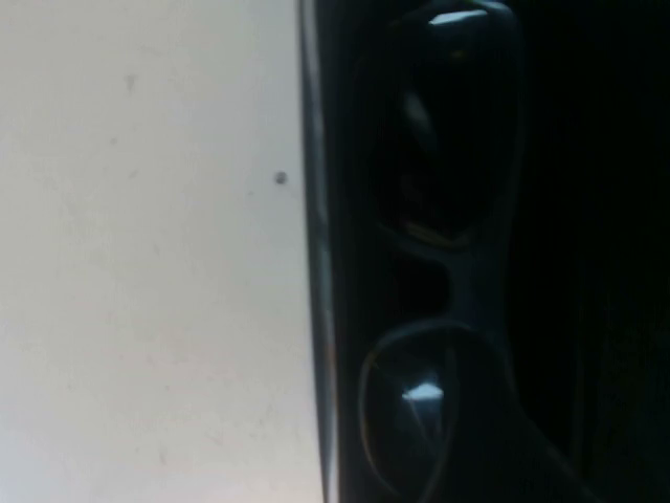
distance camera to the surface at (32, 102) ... 6.2 inches
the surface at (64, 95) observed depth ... 6.2 inches
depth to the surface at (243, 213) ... 6.5 inches
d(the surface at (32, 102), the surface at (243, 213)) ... 2.3 inches
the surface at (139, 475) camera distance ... 7.0 inches
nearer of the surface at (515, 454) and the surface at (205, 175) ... the surface at (515, 454)
